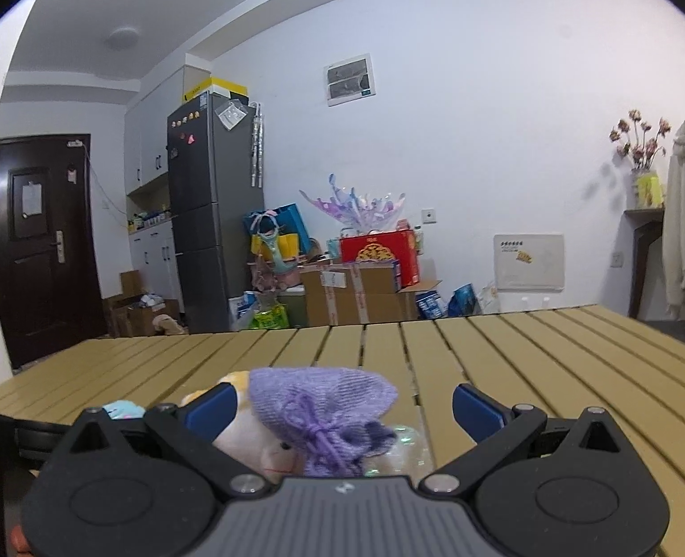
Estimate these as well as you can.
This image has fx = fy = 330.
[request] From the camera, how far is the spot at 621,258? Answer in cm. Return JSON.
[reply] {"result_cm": 144.8}
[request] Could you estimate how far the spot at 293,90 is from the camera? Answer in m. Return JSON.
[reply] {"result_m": 2.253}
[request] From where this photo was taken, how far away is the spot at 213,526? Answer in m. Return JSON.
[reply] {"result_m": 0.040}
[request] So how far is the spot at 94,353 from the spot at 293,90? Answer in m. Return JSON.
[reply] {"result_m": 2.341}
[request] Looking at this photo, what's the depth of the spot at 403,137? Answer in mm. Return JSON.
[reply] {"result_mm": 1969}
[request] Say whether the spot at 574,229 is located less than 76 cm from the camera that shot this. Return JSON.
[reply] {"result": false}
